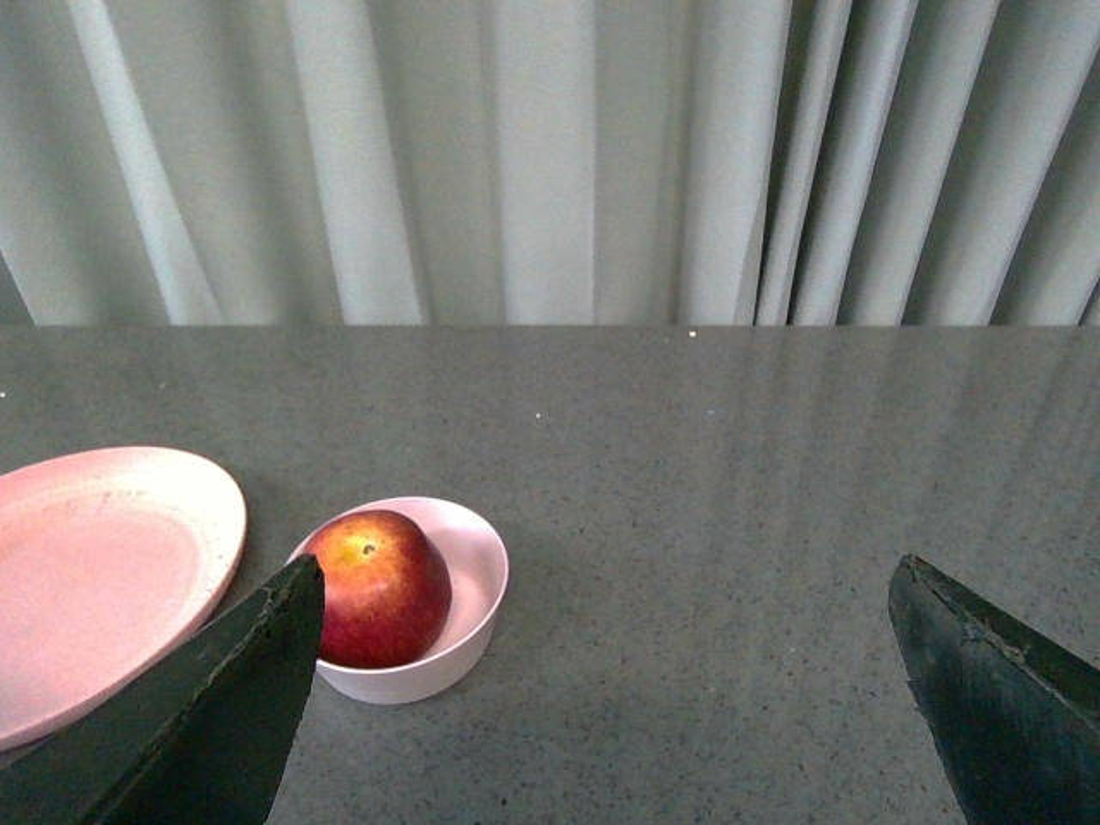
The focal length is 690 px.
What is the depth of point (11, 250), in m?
0.658
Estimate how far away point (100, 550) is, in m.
0.430
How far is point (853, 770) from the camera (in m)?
0.316
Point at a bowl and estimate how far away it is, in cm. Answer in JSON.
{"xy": [471, 549], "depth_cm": 40.2}
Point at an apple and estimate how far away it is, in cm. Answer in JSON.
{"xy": [387, 583], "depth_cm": 33.1}
